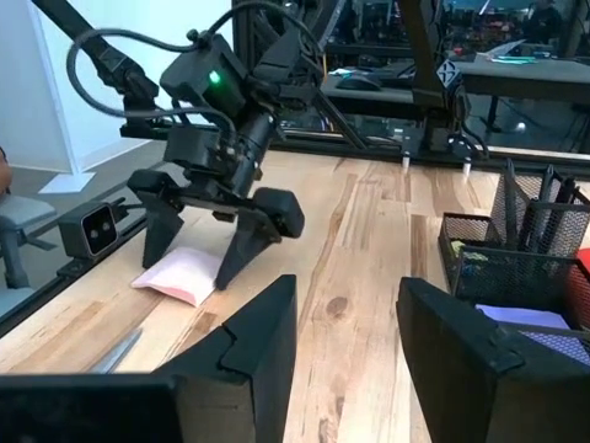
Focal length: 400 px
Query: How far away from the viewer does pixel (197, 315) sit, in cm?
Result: 34.7
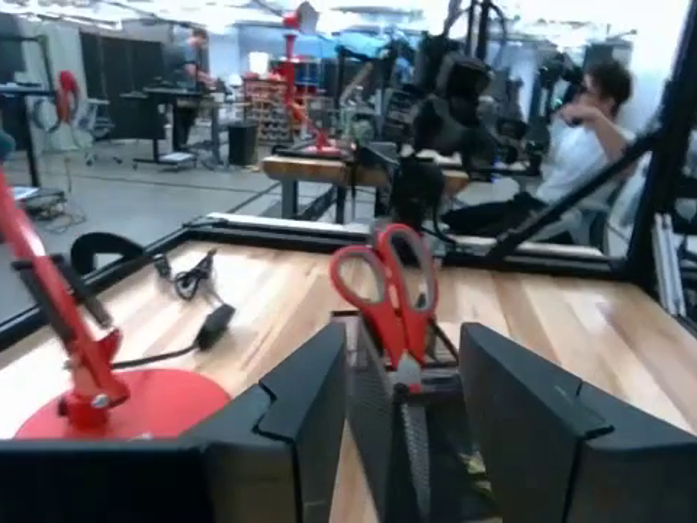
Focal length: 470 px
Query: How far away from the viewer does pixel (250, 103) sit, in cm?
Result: 488.1
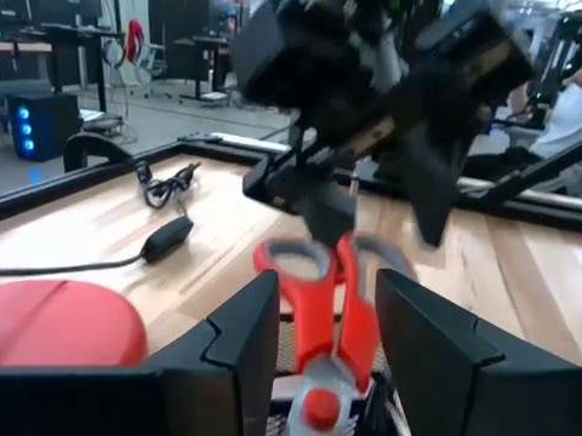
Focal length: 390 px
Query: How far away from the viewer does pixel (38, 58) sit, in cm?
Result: 340.9
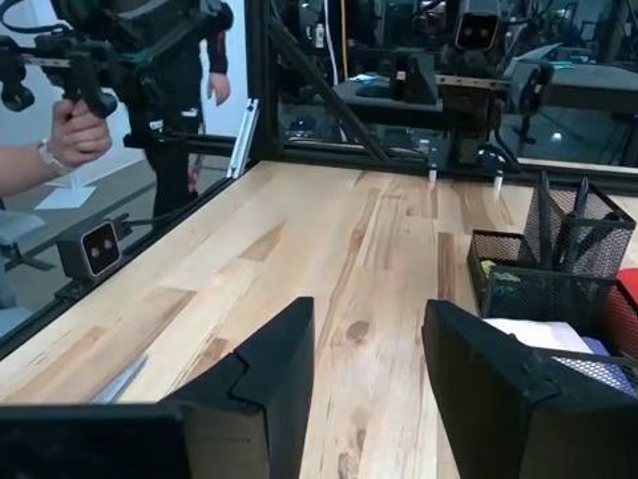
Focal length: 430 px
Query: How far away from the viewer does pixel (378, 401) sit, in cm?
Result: 29.3
